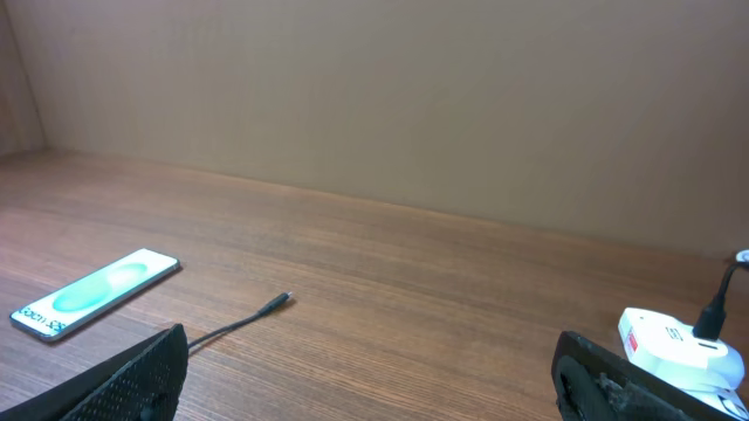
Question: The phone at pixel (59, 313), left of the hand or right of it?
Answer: Left!

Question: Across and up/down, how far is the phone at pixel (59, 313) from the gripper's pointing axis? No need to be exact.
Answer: It's 30 centimeters left and 17 centimeters down in the gripper's frame.

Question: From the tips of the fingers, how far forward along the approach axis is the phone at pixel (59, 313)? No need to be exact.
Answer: I'd say 21 centimeters.

